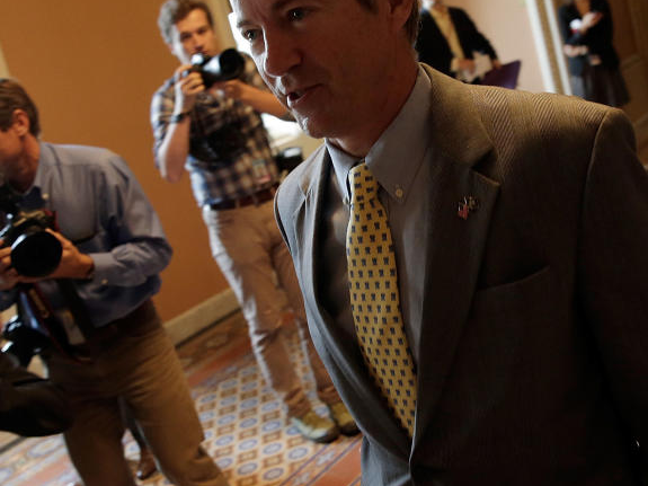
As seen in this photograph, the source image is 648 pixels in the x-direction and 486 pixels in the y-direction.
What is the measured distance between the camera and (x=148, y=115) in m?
4.76

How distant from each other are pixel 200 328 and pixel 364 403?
13.1 feet

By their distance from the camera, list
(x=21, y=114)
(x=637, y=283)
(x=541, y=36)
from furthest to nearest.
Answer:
(x=541, y=36)
(x=21, y=114)
(x=637, y=283)

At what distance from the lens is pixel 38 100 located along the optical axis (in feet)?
13.8

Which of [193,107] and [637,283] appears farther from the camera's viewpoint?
[193,107]

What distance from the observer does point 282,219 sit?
1.20 metres

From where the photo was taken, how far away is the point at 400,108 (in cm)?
95

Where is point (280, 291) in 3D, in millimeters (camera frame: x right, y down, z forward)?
(-174, 190, 3152)

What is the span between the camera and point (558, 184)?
2.67ft

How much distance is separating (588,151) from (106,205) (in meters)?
1.66

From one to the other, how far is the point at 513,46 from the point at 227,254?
443 cm

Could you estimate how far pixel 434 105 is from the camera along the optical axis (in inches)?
36.6

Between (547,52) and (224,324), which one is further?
(547,52)

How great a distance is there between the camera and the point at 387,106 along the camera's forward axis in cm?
94

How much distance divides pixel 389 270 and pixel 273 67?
27cm

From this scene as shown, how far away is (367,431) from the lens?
40.6 inches

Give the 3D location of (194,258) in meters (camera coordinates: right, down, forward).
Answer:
(-0.81, 0.10, 4.95)

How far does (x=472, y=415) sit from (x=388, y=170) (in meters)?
0.29

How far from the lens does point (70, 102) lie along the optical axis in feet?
14.3

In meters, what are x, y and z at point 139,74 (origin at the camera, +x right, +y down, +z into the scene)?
(-1.11, -1.01, 4.73)

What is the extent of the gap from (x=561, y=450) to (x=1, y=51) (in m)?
3.91

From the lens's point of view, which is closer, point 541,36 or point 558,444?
point 558,444

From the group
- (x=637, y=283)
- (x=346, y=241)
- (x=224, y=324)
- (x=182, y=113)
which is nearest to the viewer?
(x=637, y=283)
